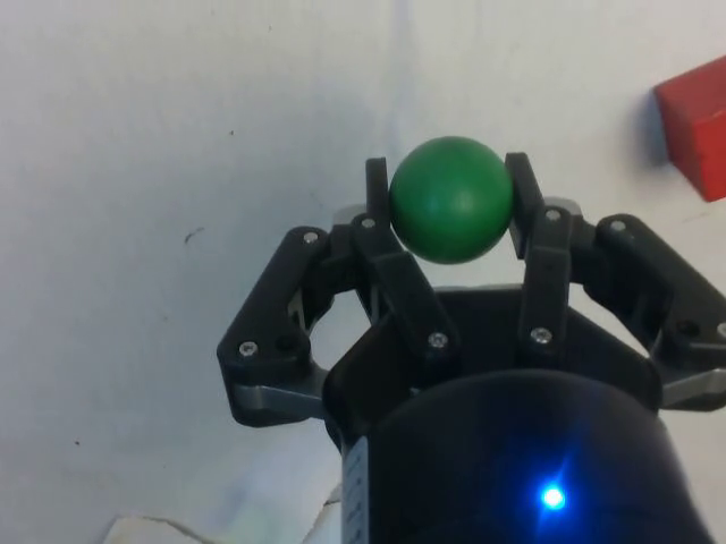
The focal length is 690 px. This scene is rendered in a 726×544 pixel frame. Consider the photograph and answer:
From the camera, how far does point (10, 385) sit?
0.49 meters

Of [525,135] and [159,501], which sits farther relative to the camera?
[159,501]

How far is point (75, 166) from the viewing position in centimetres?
38.8

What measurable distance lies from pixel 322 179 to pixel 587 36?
0.16 m

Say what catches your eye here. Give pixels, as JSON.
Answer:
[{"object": "green ball", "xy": [450, 198]}]

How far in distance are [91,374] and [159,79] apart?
22.6 cm

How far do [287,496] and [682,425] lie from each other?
311mm

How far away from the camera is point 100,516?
1.899ft

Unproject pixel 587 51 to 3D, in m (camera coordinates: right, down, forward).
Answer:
(0.112, -0.118, 0.352)

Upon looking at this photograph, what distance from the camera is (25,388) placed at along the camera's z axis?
1.609 ft

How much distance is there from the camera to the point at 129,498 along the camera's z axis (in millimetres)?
565

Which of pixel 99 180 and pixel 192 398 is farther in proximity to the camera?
pixel 192 398

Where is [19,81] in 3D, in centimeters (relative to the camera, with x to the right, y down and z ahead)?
(-17.8, -10.5, 35.9)

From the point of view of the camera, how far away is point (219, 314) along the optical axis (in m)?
0.45

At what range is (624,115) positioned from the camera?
0.37 m

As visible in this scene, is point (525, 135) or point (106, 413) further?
point (106, 413)

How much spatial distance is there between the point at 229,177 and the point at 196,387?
6.77 inches

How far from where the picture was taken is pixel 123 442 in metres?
0.53
